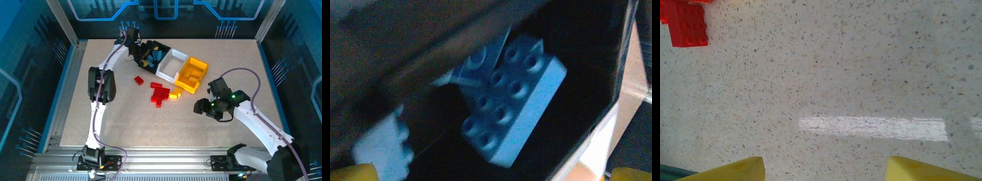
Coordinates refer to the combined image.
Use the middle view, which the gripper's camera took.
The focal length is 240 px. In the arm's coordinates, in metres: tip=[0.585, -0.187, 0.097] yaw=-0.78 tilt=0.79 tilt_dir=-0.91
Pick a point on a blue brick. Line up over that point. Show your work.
Blue brick: at (514, 105)
Where the gripper would land: (486, 173)
Error right in the picture ≈ 0.040 m
Error up in the picture ≈ 0.003 m
Picture right, in the arm's axes = (cos(yaw), sin(yaw)) = (cos(-0.78), sin(-0.78)) = (0.711, -0.703)
Picture up, in the arm's axes = (-sin(yaw), cos(yaw)) = (0.703, 0.711)
Move = error right × picture right + error up × picture up = 0.040 × (0.711, -0.703) + 0.003 × (0.703, 0.711) = (0.031, -0.026) m
Target = tip + move = (0.585, -0.187) + (0.031, -0.026) = (0.616, -0.213) m
Length of the move = √(0.031² + (-0.026)²) = 0.040 m
Lined up already (within 0.02 m)? 0.040 ≥ 0.02, so no
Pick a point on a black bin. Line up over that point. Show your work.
Black bin: at (573, 18)
Where the gripper would land: (486, 173)
Error right in the picture ≈ 0.087 m
Error up in the picture ≈ 0.040 m
Picture right, in the arm's axes = (cos(yaw), sin(yaw)) = (cos(-0.78), sin(-0.78)) = (0.711, -0.703)
Picture up, in the arm's axes = (-sin(yaw), cos(yaw)) = (0.703, 0.711)
Move = error right × picture right + error up × picture up = 0.087 × (0.711, -0.703) + 0.040 × (0.703, 0.711) = (0.090, -0.033) m
Target = tip + move = (0.585, -0.187) + (0.090, -0.033) = (0.675, -0.220) m
Length of the move = √(0.090² + (-0.033)²) = 0.096 m
Lined up already (within 0.02 m)? 0.096 ≥ 0.02, so no
